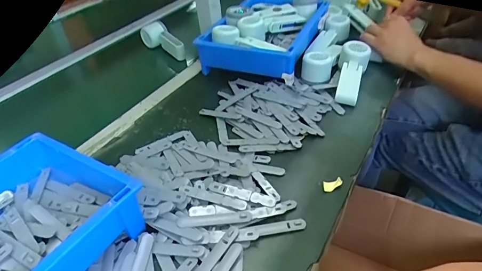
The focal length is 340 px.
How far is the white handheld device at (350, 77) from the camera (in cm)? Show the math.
Endpoints: (359, 40), (342, 104)
Physical size ≈ 13.1 cm
Size in pixels = √((359 - 342)² + (104 - 40)²) = 66 px
Distance = focal length · physical size / size in pixels = 340 · 13.1 / 66 = 67.5 cm
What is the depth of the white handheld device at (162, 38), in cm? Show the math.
Endpoints: (145, 25), (181, 61)
Physical size ≈ 12.8 cm
Size in pixels = √((181 - 145)² + (61 - 25)²) = 51 px
Distance = focal length · physical size / size in pixels = 340 · 12.8 / 51 = 85.3 cm
